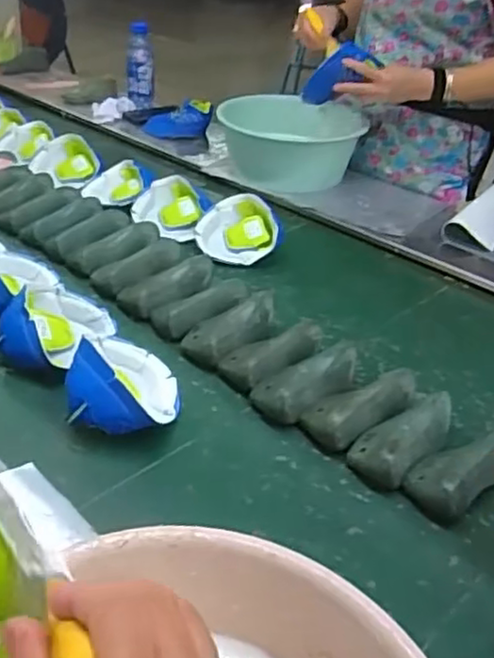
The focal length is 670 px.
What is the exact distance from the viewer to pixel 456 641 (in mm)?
596

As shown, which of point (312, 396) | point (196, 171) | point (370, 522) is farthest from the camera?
point (196, 171)

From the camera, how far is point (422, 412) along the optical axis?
787 millimetres

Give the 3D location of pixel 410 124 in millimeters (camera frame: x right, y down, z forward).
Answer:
(347, -437, 1445)

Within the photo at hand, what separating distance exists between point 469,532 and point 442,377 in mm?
270

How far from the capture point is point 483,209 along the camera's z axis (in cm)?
129.5

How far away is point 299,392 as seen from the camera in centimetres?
80.4

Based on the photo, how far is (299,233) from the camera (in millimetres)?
1322

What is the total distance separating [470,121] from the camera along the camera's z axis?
146.4cm

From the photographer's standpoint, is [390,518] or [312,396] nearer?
[390,518]

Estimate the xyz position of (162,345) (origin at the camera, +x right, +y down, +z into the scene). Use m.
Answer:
(-0.119, 0.022, 0.930)

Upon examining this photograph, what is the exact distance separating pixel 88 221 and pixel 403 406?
624 millimetres

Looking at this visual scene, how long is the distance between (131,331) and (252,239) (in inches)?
12.38

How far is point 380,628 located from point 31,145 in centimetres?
131.6

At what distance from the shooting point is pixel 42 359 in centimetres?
82.7

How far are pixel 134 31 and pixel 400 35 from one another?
772mm

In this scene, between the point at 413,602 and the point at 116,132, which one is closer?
the point at 413,602

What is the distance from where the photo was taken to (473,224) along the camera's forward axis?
1258mm

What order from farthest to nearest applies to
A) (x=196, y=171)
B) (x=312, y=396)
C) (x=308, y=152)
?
(x=196, y=171)
(x=308, y=152)
(x=312, y=396)

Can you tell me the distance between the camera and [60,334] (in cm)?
87.7

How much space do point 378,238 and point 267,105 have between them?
1.545 ft

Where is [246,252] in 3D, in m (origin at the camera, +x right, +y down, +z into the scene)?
(-0.002, -0.133, 1.151)

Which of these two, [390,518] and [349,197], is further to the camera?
[349,197]
